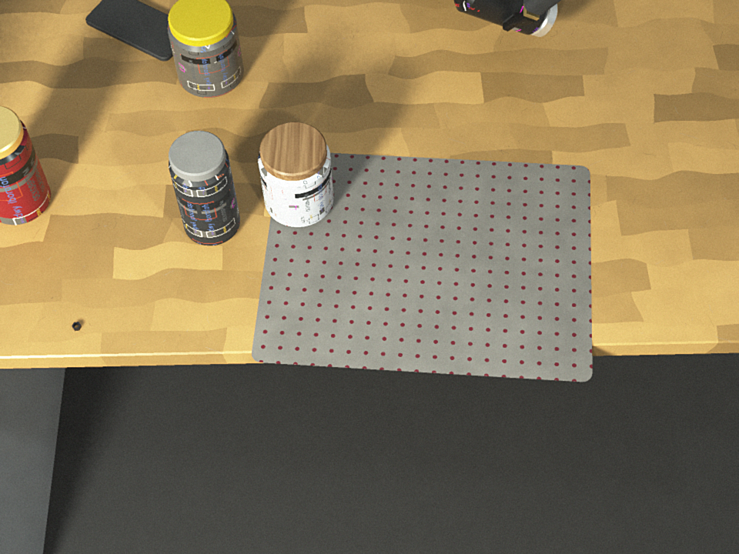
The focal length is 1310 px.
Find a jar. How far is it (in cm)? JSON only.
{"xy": [295, 174], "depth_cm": 154.1}
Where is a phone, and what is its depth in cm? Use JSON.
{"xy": [134, 25], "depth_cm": 180.4}
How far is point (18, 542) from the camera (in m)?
2.214
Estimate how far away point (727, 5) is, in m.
1.812
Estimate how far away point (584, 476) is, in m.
2.427
